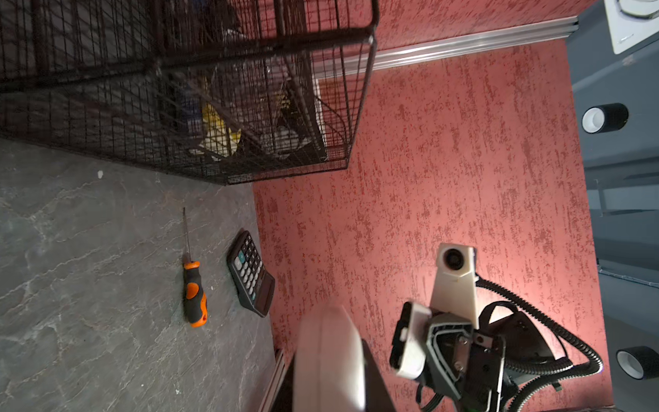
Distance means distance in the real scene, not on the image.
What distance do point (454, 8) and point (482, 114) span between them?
0.923ft

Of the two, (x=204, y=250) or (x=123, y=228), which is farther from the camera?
(x=204, y=250)

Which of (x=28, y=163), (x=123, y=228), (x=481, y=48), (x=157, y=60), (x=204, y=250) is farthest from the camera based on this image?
(x=481, y=48)

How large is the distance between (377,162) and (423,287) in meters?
0.363

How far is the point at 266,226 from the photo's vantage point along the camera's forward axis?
2.503ft

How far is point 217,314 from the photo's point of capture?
0.432 meters

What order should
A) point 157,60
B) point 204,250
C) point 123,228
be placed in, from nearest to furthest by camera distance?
point 157,60, point 123,228, point 204,250

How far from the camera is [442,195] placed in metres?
0.746

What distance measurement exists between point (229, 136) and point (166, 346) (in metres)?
0.265

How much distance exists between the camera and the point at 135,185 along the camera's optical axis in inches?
11.46

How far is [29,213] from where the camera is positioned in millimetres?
188

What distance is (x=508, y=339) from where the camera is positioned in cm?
29.5

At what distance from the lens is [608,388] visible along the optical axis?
2.397 feet

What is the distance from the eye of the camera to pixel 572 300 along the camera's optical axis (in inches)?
29.01

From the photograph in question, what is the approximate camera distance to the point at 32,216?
18.9 centimetres

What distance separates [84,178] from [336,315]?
277mm

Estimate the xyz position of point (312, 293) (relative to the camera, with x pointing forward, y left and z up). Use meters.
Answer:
(0.760, 0.049, -0.241)

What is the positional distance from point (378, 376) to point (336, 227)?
682 mm

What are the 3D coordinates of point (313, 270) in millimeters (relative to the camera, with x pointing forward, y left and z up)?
(759, 47, -175)

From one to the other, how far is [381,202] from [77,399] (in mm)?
666

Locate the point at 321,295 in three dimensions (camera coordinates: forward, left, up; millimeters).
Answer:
(759, 23, -244)

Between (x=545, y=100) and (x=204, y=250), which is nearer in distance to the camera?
(x=204, y=250)
